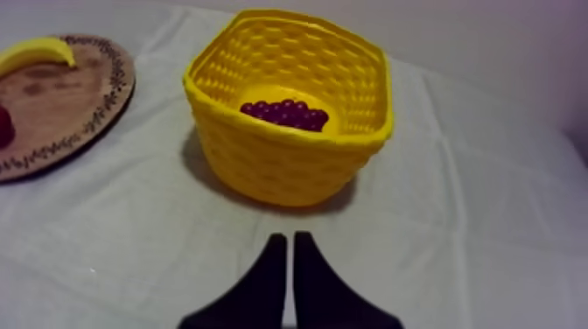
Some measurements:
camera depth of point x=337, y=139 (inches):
9.4
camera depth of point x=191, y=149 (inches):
13.5
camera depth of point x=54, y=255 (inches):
8.8
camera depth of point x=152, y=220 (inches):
10.9
